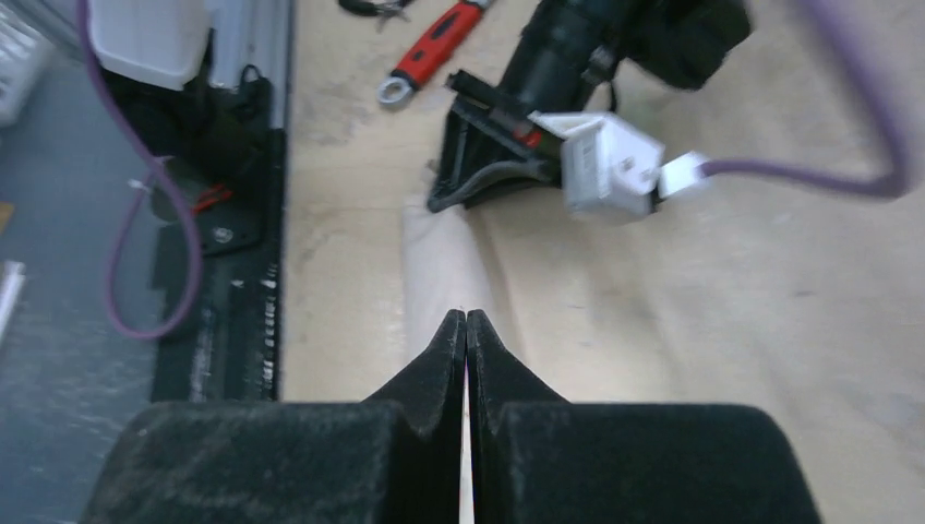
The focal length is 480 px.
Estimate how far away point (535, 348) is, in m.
0.326
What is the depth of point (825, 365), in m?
0.277
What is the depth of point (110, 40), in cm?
29.8
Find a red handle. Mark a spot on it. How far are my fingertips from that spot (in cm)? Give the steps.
Where the fingertips would meet: pixel (466, 318), depth ≈ 15.0 cm
Red handle: pixel (429, 55), depth ≈ 44.0 cm
Ahead = object depth - fingertip depth = 44.0 - 15.0 = 29.0 cm
Right of the fingertips ≈ -3.8 cm
Down from the fingertips ≈ -21.5 cm
Distance = sqrt(ahead^2 + right^2 + down^2) = sqrt(29.0^2 + (-3.8)^2 + (-21.5)^2) = 36.3 cm
